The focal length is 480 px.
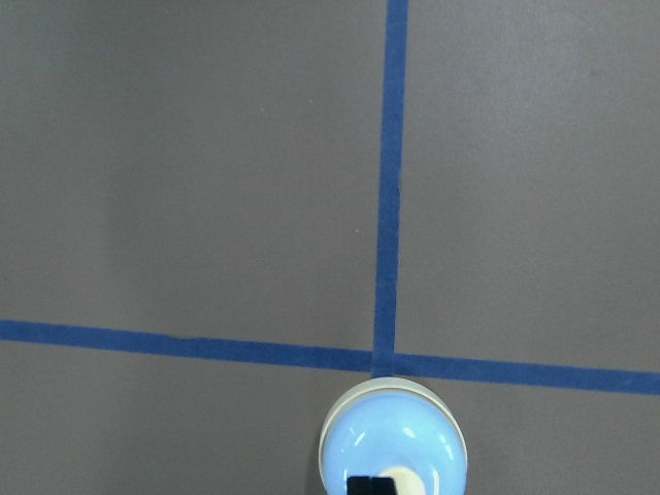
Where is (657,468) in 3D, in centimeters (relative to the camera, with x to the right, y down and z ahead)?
(14.6, 9.9, 21.0)

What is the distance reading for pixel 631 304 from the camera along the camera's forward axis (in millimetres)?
213

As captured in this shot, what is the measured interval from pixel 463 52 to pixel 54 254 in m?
0.219

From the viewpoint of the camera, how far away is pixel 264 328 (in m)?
0.223

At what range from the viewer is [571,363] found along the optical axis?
0.214 metres

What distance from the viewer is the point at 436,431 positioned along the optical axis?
190 mm

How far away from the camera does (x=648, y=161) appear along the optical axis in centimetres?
21.5

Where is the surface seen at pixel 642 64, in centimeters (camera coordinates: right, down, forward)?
(14.3, -8.3, 21.7)

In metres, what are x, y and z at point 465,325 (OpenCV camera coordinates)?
(0.062, 0.036, 0.217)

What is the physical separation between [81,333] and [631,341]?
25.5cm

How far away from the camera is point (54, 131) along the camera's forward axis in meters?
0.234

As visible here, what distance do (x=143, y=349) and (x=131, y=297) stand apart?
0.025m

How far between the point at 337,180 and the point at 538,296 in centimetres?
10.6

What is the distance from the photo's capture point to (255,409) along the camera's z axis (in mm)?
222

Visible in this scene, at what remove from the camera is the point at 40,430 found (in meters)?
0.229

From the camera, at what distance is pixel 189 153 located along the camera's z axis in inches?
9.01

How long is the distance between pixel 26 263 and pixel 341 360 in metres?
0.161

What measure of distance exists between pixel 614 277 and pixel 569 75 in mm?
95
